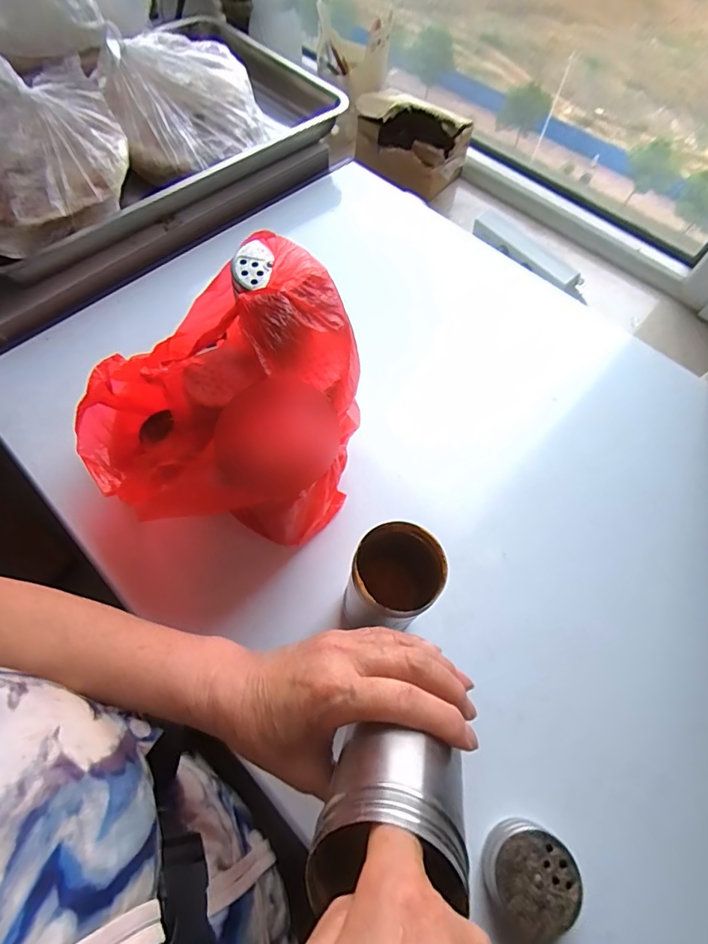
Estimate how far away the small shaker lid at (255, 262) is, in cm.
37.5
